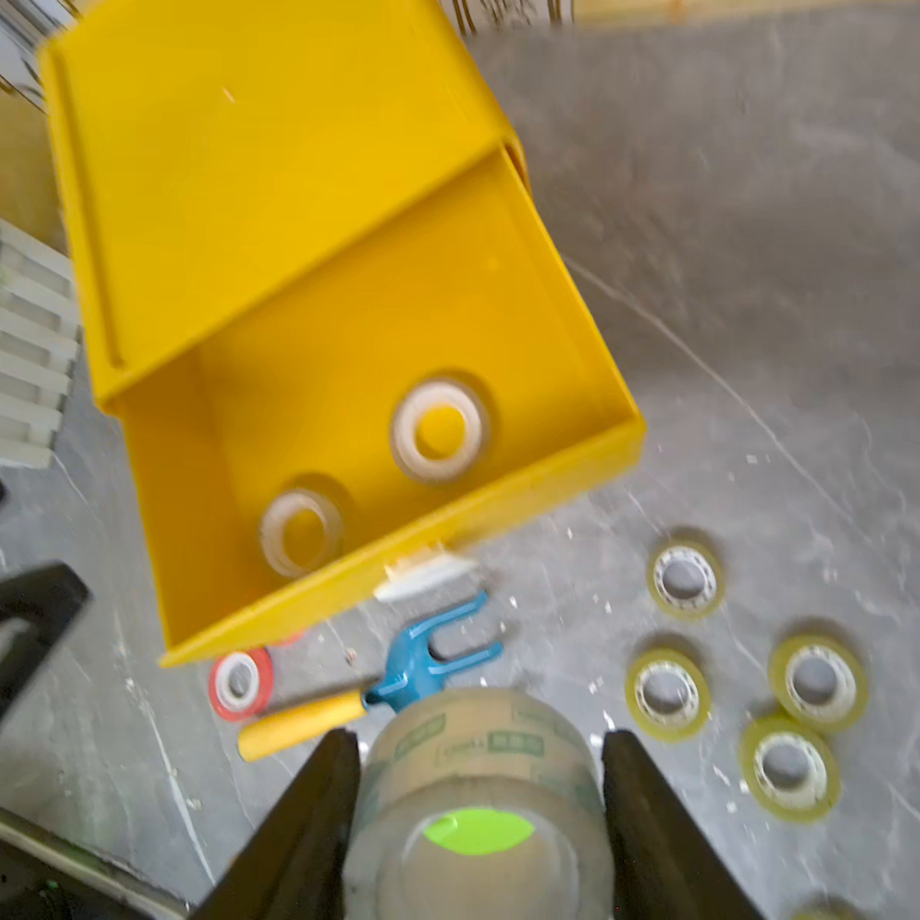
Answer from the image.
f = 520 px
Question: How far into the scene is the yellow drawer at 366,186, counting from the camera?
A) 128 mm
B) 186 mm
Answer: B)

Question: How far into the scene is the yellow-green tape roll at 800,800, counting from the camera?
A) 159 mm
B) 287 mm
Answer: B)

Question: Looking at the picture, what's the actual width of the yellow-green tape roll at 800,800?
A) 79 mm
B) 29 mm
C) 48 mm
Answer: C)

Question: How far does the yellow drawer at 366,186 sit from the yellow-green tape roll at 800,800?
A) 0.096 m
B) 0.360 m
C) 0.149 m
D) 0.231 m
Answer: B)

